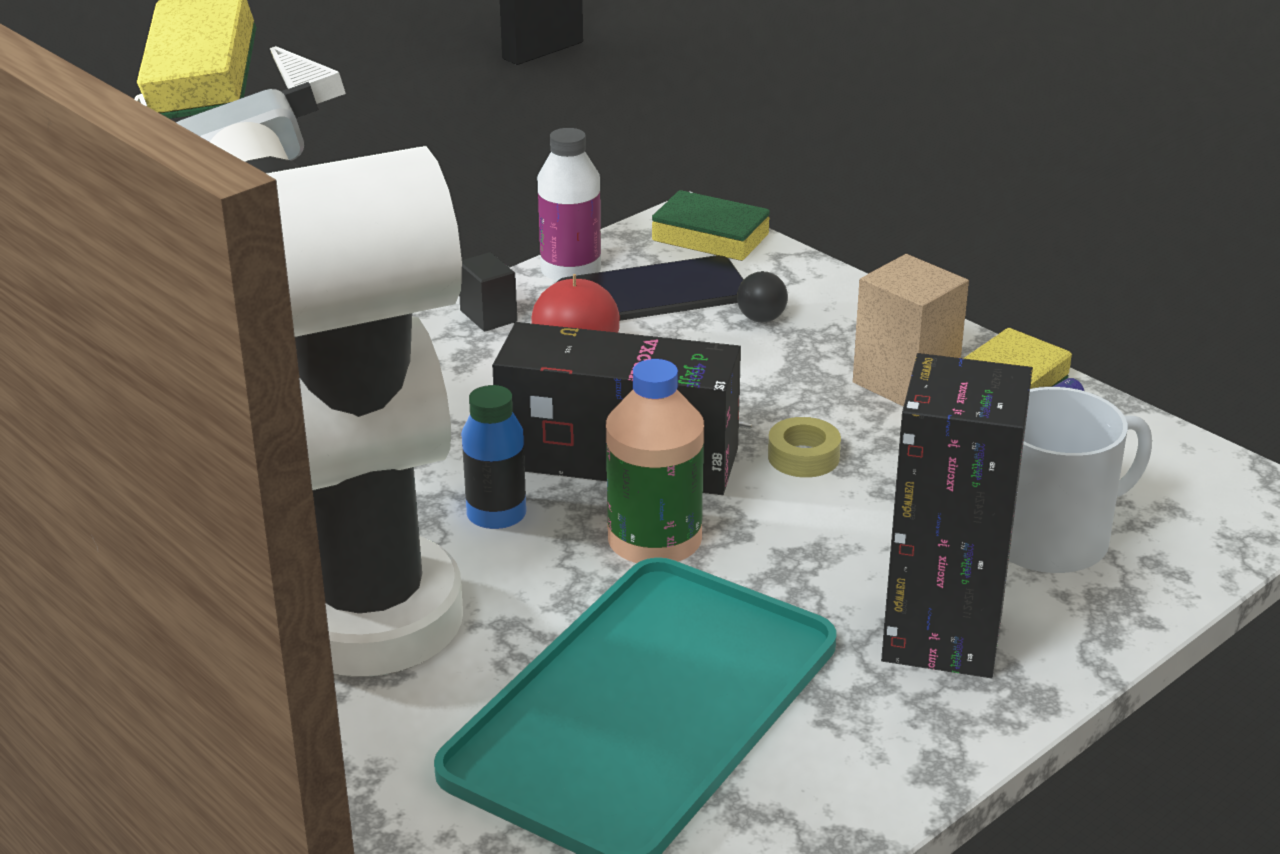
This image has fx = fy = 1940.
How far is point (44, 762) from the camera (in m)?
0.952
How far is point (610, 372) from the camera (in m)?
1.389
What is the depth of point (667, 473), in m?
1.308
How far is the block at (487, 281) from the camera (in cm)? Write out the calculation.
Real span ~ 6.4 cm
Edge pixels: (486, 253), (489, 329)
Apparent span = sqrt((489 - 486)**2 + (329 - 253)**2) = 76 px
Distance = focal length * real span / apparent span = 1940 * 6.4 / 76 = 163.4 cm
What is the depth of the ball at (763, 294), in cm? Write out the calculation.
Real span ~ 4.1 cm
Edge pixels: (744, 314), (780, 279)
Apparent span = sqrt((780 - 744)**2 + (314 - 279)**2) = 50 px
Distance = focal length * real span / apparent span = 1940 * 4.1 / 50 = 159.1 cm
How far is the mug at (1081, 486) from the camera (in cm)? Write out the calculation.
Real span ~ 12.3 cm
Edge pixels: (1071, 571), (1093, 395)
Apparent span = sqrt((1093 - 1071)**2 + (571 - 395)**2) = 177 px
Distance = focal length * real span / apparent span = 1940 * 12.3 / 177 = 134.8 cm
